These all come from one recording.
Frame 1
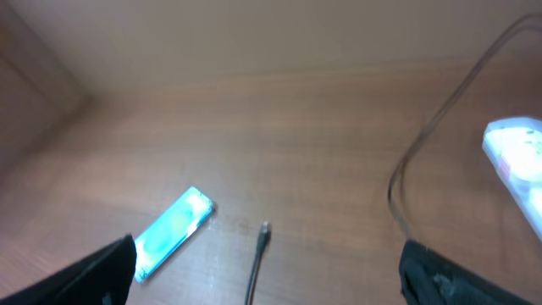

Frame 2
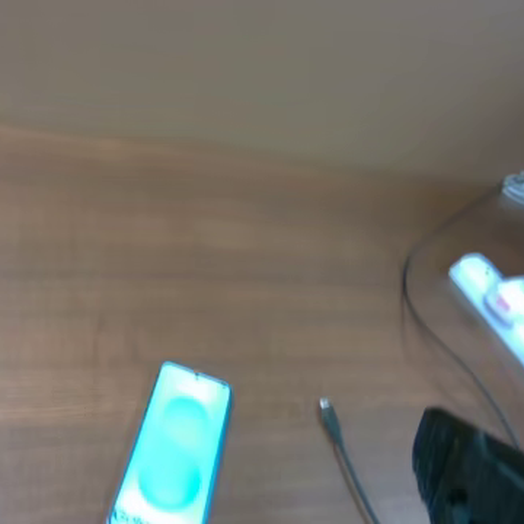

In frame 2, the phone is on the left.
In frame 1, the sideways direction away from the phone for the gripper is right.
